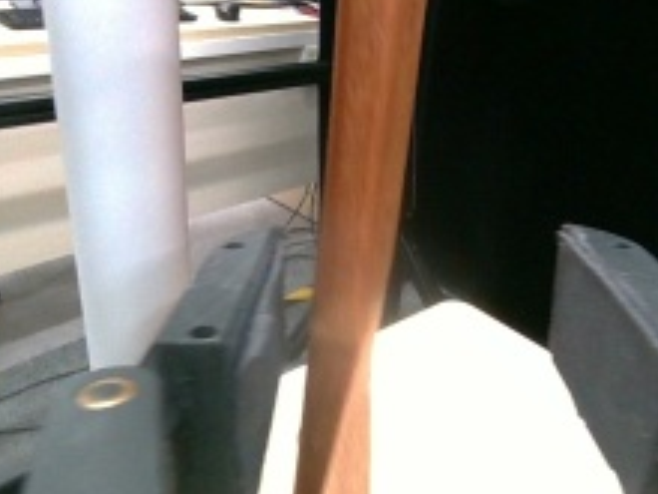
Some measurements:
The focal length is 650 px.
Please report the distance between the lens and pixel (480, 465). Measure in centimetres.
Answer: 49.9 cm
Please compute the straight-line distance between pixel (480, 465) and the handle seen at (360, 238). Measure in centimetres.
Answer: 46.2 cm
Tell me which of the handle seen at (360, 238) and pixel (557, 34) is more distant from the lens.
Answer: Pixel (557, 34)
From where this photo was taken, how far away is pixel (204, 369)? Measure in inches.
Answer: 2.8 in
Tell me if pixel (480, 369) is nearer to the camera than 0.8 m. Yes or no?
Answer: Yes
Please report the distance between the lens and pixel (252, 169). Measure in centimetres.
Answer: 175.0 cm
